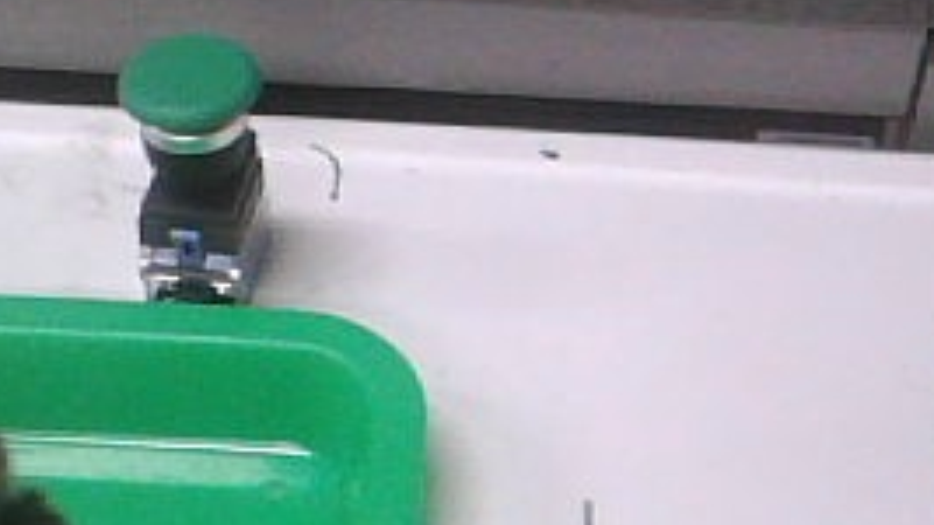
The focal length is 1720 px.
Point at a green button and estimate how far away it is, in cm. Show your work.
Pixel: (183, 85)
Edge pixels: (120, 85), (260, 85)
Apparent size = 260 − 120 = 140 px
Actual size ≈ 3.7 cm
Distance from the camera = focal length × actual size / apparent size = 1720 × 3.7 / 140 = 45.5 cm
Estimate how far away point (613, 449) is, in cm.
46.5
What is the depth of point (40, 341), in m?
0.450
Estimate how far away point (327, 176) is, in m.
0.548
